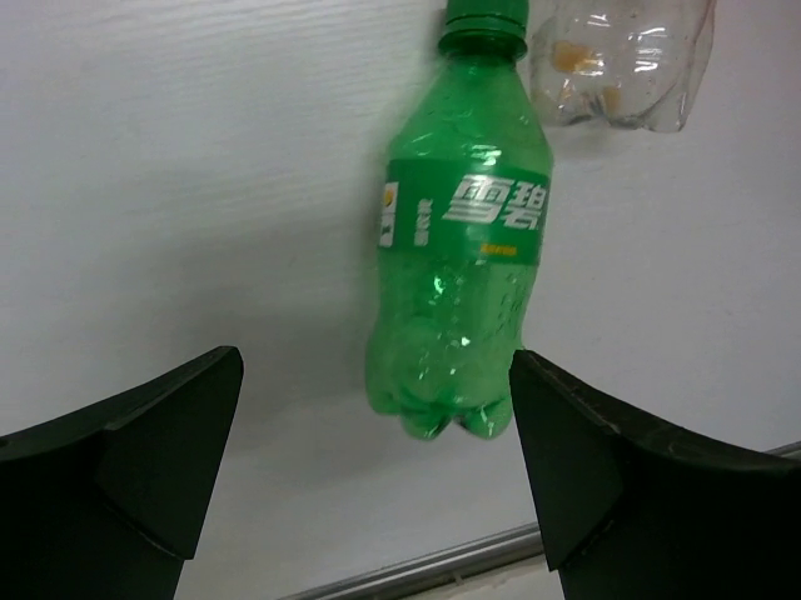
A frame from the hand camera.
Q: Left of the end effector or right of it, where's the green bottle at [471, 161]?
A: The green bottle at [471, 161]? right.
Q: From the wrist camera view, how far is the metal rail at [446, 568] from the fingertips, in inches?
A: 8.3 in in a straight line.
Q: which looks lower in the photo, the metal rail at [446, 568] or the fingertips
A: In the photo, the metal rail at [446, 568] appears lower than the fingertips.
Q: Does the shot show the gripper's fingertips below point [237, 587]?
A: No.
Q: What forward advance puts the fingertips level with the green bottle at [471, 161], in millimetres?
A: Approx. 51 mm.
